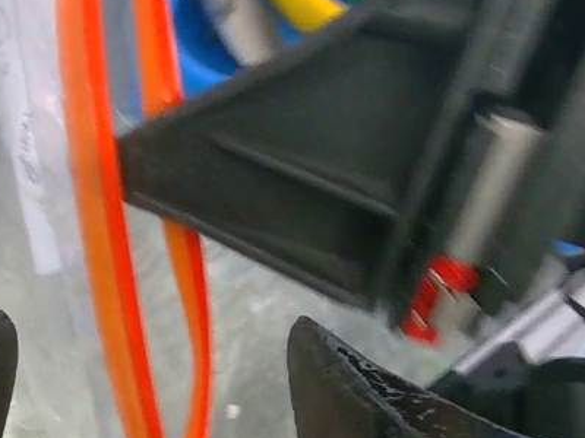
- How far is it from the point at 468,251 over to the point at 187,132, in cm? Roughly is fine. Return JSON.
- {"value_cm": 7}
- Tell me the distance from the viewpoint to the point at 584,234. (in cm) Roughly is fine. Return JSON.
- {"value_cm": 14}
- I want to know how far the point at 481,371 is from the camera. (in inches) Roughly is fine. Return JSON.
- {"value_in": 23}
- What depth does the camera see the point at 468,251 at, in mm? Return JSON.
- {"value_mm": 130}
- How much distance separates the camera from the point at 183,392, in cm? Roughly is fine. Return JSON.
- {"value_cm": 43}
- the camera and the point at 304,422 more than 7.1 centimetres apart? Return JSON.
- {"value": true}
